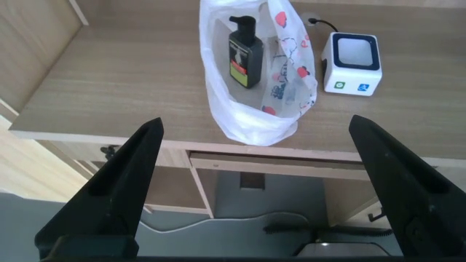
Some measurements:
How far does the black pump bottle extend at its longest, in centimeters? 13.3
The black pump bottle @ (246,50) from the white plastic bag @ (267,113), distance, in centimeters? 14.3
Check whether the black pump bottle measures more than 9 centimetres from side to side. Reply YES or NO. NO
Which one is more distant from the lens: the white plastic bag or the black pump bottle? black pump bottle
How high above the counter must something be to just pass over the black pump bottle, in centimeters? 13.4
